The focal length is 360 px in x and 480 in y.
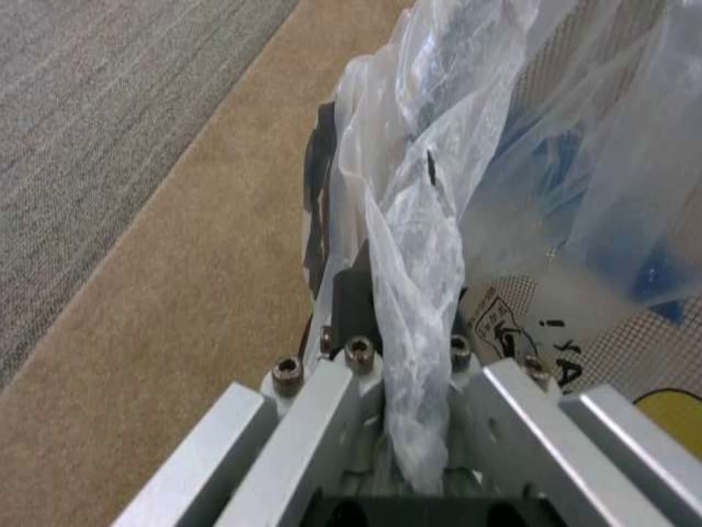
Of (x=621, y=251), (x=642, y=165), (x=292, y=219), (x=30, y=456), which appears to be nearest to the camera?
(x=642, y=165)

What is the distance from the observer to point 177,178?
490mm

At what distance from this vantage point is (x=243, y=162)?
52.1cm

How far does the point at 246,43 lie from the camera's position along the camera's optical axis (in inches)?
25.85

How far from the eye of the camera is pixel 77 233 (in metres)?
0.436

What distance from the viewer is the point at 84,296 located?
1.298 ft

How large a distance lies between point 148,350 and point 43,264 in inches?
6.33

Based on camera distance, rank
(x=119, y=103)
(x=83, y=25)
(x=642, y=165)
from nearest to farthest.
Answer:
(x=642, y=165), (x=119, y=103), (x=83, y=25)

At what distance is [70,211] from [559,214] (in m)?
0.538

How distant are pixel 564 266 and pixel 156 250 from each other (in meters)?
0.432

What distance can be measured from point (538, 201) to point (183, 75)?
591 mm

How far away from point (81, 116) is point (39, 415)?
13.56 inches

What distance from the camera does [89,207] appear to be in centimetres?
45.4

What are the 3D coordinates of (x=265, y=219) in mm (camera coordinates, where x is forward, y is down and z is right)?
(480, -46, -117)

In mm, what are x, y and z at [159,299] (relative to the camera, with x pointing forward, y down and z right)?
(407, 29, -224)

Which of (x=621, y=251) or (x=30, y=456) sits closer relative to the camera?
(x=621, y=251)

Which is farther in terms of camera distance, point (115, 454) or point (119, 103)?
point (119, 103)

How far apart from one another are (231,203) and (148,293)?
0.447ft

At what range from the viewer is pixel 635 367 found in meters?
0.205

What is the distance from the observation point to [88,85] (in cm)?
55.0

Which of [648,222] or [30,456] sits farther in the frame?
[30,456]

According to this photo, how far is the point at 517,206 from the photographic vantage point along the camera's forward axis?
0.201m

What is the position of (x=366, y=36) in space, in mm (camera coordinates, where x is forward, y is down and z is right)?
(728, -353, 28)
